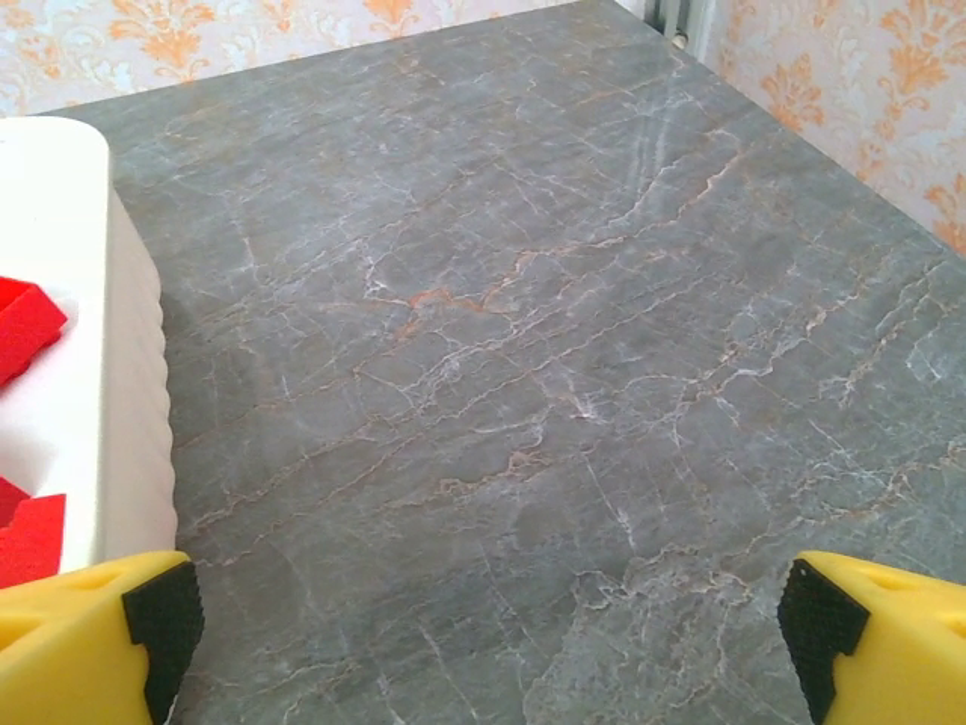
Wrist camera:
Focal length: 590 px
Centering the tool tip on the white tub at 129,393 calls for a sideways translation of 9.6 centimeters left.
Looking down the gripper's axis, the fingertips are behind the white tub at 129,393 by 6.8 centimeters.
